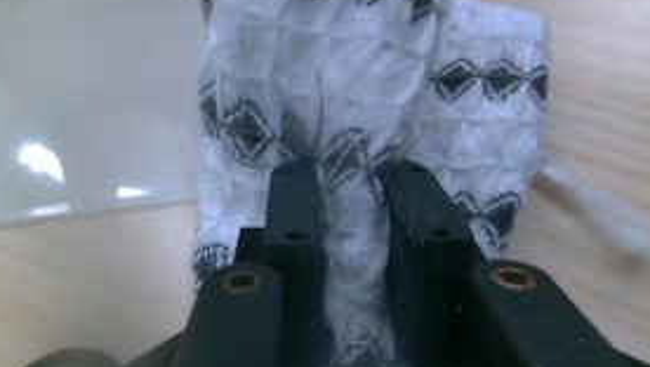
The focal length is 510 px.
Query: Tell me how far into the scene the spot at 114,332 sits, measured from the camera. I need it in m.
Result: 0.112m.
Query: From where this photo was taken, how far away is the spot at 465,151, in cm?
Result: 10.9cm.
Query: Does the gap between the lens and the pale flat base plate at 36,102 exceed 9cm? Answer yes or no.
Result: Yes.
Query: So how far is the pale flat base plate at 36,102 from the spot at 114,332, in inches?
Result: 2.8in.
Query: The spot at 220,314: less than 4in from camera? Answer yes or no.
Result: Yes.
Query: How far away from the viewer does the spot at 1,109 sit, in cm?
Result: 13.8cm.
